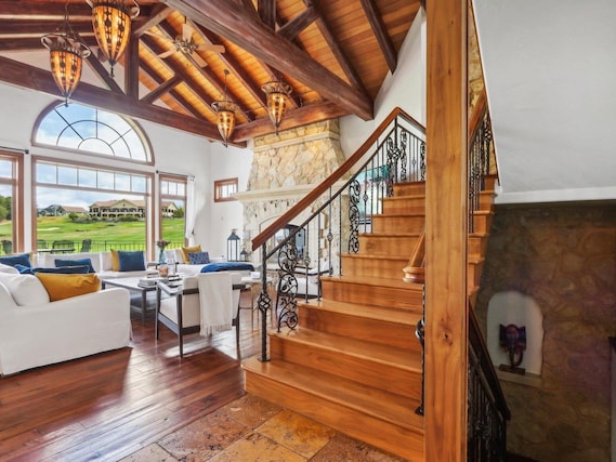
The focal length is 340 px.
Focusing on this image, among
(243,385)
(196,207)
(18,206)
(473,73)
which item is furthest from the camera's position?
(196,207)

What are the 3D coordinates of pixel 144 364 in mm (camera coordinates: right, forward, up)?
(-1471, 3100, -1201)

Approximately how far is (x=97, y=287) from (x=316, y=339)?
241 cm

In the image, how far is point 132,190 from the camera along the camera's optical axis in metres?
8.18

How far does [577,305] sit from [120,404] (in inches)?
159

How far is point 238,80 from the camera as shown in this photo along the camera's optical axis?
284 inches

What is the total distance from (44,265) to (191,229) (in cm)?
356

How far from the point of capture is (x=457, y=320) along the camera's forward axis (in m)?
1.28

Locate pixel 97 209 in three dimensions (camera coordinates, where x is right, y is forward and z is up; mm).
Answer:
(-4694, 7724, 485)

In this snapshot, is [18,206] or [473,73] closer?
[473,73]

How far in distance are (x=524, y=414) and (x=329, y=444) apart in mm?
2749

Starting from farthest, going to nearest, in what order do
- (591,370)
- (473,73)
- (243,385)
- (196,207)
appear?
(196,207), (473,73), (591,370), (243,385)

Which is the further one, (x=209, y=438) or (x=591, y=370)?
(x=591, y=370)

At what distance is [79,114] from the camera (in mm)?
7258

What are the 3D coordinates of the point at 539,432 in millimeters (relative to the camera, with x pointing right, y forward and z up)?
(2331, 3357, -2024)

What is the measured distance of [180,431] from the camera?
201cm

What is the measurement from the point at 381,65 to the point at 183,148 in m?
5.59

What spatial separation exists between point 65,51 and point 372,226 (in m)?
3.40

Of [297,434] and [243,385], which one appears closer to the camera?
[297,434]

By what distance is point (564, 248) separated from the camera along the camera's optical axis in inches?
131

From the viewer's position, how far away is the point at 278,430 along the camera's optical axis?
197 centimetres

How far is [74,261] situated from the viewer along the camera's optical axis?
610cm

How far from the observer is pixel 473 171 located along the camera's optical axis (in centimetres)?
254
